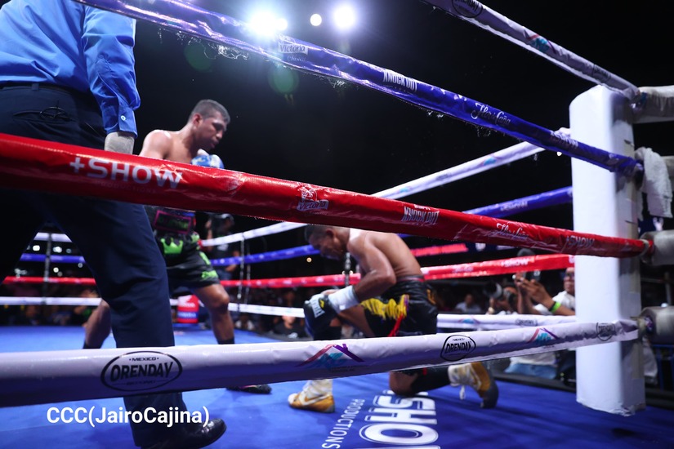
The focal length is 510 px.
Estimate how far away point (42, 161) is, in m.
1.21
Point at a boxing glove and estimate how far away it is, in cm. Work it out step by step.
Position in the image: (318, 314)
Opposite edges: (314, 335), (321, 295)
Size in pixels = √((321 - 314)² + (335 - 295)²) = 41 px
Physical size ≈ 21.1 cm
Depth = focal length · physical size / size in pixels = 510 · 21.1 / 41 = 262.5 cm
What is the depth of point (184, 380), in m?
1.30
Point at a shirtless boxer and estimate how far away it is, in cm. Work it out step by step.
Position in the image: (182, 224)
Opposite edges: (202, 100), (231, 388)
Size in pixels = √((231 - 202)² + (388 - 100)²) = 289 px
Physical size ≈ 165.1 cm
Depth = focal length · physical size / size in pixels = 510 · 165.1 / 289 = 291.4 cm
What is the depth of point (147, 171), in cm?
129.9
